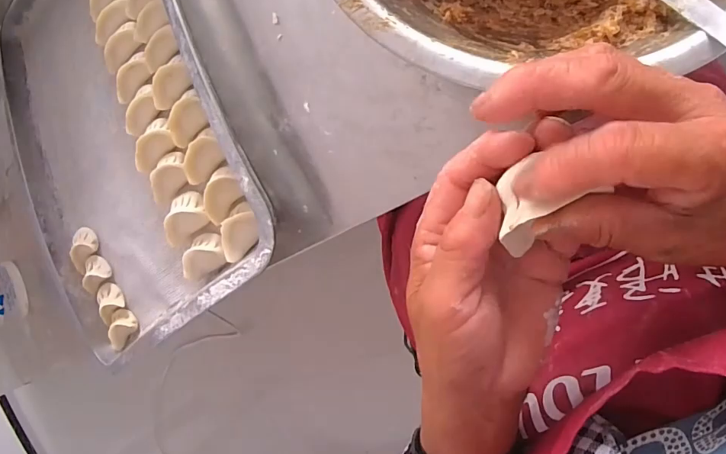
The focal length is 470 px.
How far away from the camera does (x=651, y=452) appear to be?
0.629ft

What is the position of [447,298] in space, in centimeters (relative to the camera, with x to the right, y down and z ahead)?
(3.2, 2.8, 17.9)

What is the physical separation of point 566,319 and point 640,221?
0.149 metres

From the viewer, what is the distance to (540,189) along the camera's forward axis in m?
0.147

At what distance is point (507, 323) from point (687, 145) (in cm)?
11.5

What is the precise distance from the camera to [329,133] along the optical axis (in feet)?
1.087

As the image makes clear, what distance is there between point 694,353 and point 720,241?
5.1 cm

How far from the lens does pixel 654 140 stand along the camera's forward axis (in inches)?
4.75

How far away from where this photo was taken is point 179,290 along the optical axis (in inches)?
16.78

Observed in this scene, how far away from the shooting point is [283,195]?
36.1cm

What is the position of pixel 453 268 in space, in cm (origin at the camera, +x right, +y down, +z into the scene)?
(3.4, 1.6, 17.9)

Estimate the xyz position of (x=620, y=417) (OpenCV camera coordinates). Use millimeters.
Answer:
(132, 111, 214)

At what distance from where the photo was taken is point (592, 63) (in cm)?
13.1

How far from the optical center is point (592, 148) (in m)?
0.131

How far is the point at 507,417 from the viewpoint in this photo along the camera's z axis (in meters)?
0.214
